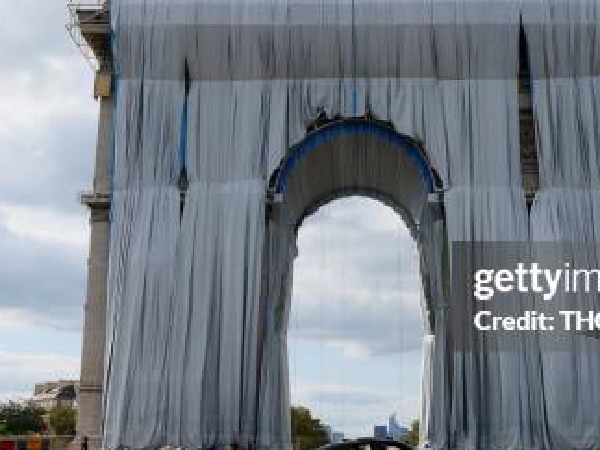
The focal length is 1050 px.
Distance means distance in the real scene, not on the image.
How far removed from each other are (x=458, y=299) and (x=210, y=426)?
10532mm

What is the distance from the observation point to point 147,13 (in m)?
42.2

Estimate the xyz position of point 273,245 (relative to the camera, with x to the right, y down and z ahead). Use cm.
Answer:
(-109, 82, 4305)

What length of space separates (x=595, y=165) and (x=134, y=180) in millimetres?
18584

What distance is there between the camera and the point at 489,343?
39.8 m

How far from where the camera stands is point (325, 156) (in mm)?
44970

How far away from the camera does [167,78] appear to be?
43.0 metres

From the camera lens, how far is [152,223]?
138ft

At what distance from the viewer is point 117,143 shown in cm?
4275

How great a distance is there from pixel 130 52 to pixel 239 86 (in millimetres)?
4605

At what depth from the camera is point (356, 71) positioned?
4276 centimetres

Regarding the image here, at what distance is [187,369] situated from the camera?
40.3 meters

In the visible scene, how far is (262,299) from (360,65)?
10.3 metres

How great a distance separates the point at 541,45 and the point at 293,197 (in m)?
12.5

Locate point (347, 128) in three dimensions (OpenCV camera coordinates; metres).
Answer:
(1.95, -3.99, 43.21)

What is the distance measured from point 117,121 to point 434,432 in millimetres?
17569

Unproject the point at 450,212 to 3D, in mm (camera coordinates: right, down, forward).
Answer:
(5958, -511, 41198)

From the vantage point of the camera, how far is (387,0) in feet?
138
